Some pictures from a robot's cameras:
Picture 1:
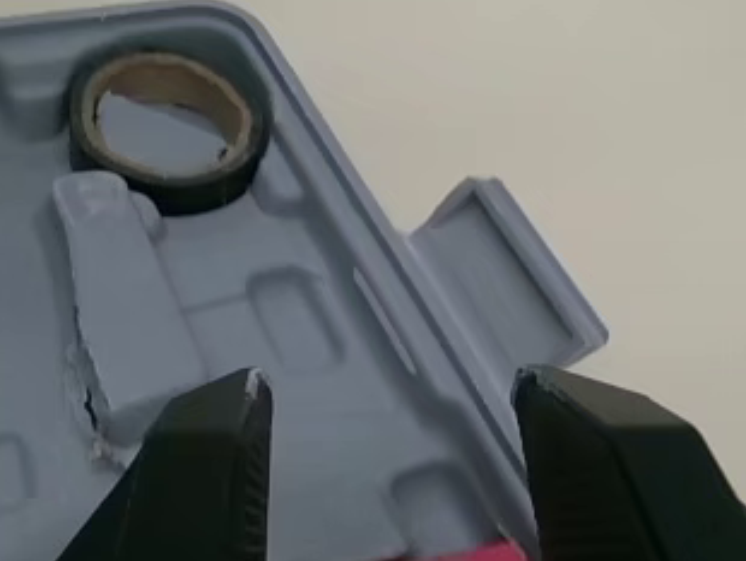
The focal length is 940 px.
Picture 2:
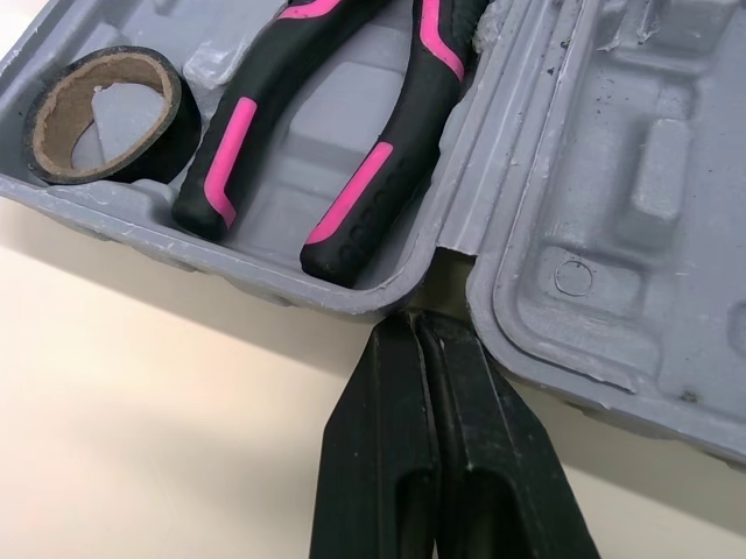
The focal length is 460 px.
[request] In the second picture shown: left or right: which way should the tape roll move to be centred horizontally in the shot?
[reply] right
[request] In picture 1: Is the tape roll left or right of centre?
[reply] left
